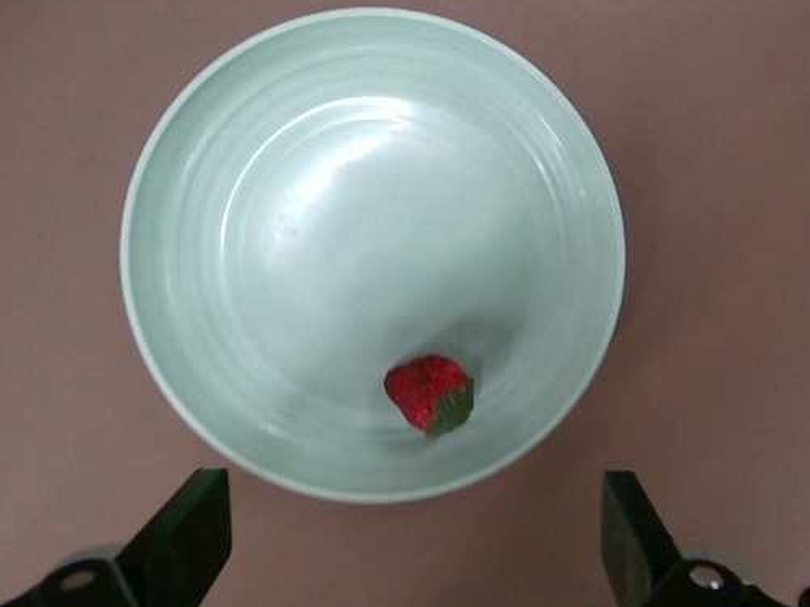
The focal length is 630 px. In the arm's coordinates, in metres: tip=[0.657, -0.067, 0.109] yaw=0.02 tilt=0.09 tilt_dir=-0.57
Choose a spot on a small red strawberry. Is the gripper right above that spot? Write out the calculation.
Small red strawberry: at (429, 388)
Going straight down, the gripper lands at: (414, 362)
Offset right in the picture ≈ 0.006 m
Offset up in the picture ≈ -0.007 m
Picture right, in the arm's axes = (cos(yaw), sin(yaw)) = (cos(0.02), sin(0.02)) = (1.000, 0.020)
Picture up, in the arm's axes = (-sin(yaw), cos(yaw)) = (-0.020, 1.000)
Move = offset right × picture right + offset up × picture up = 0.006 × (1.000, 0.020) + (-0.007) × (-0.020, 1.000) = (0.006, -0.007) m
Goal = tip + move = (0.657, -0.067) + (0.006, -0.007) = (0.663, -0.074) m
Distance to move = √(0.006² + (-0.007)²) = 0.009 m
Lined up (within 0.02 m)? 0.009 < 0.02, so yes
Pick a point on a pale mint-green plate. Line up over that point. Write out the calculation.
Pale mint-green plate: at (372, 193)
Going straight down, the gripper lands at: (414, 362)
Offset right in the picture ≈ -0.016 m
Offset up in the picture ≈ 0.070 m
Picture right, in the arm's axes = (cos(yaw), sin(yaw)) = (cos(0.02), sin(0.02)) = (1.000, 0.020)
Picture up, in the arm's axes = (-sin(yaw), cos(yaw)) = (-0.020, 1.000)
Move = offset right × picture right + offset up × picture up = -0.016 × (1.000, 0.020) + 0.070 × (-0.020, 1.000) = (-0.017, 0.070) m
Goal = tip + move = (0.657, -0.067) + (-0.017, 0.070) = (0.640, 0.003) m
Distance to move = √((-0.017)² + 0.070²) = 0.072 m
Lined up to begin with (within 0.02 m)? 0.072 ≥ 0.02, so no
